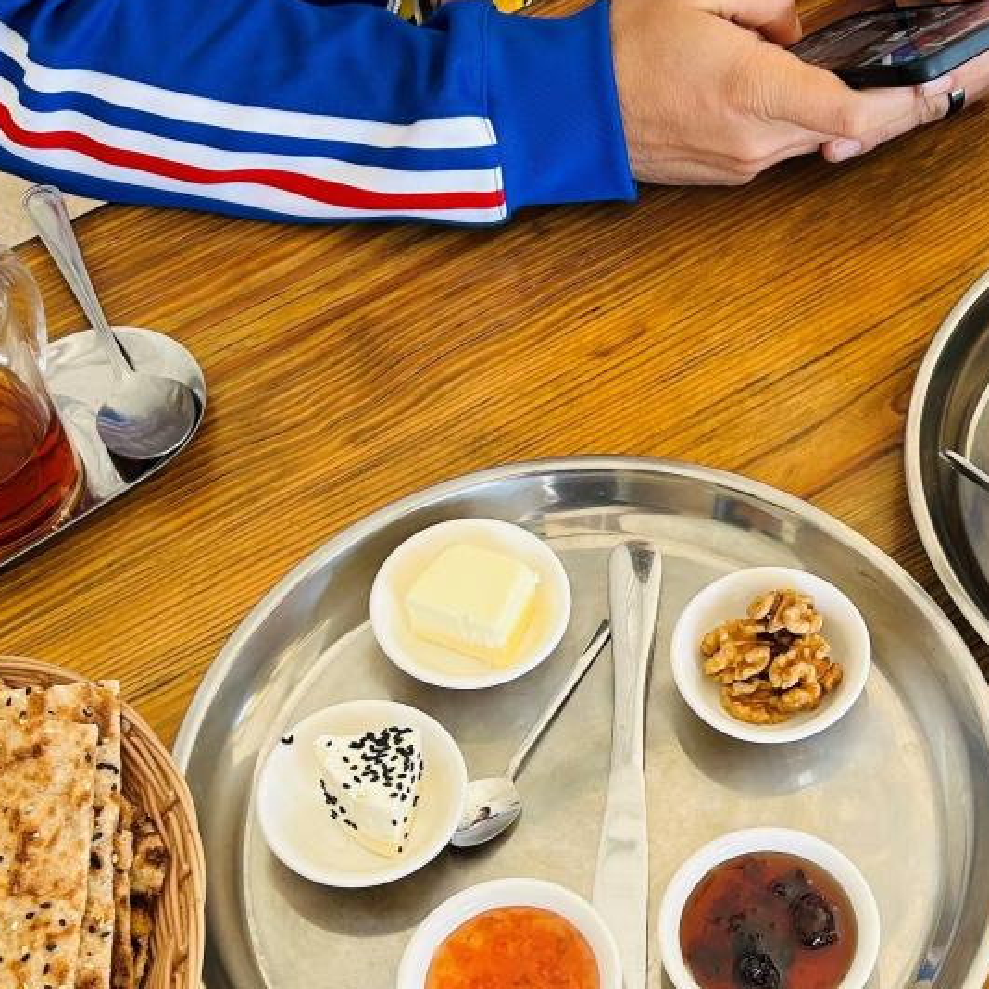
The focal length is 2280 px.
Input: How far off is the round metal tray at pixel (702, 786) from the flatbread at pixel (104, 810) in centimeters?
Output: ~20.9 cm
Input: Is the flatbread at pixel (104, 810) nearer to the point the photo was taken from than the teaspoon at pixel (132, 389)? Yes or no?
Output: yes
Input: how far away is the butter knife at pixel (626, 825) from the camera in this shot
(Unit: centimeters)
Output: ~79.7 cm
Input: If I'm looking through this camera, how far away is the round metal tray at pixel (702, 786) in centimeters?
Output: ~81.4 cm
